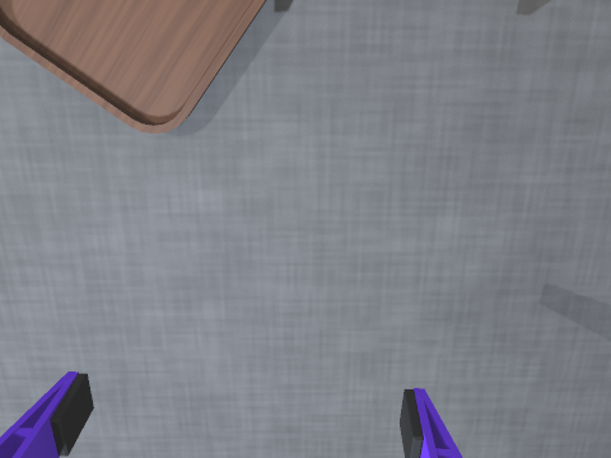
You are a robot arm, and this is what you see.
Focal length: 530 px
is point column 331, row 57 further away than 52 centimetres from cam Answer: no
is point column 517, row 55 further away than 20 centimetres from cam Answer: yes
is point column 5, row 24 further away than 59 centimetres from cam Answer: no
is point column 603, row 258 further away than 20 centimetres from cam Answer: yes
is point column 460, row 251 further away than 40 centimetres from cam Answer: no
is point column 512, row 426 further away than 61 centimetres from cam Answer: no
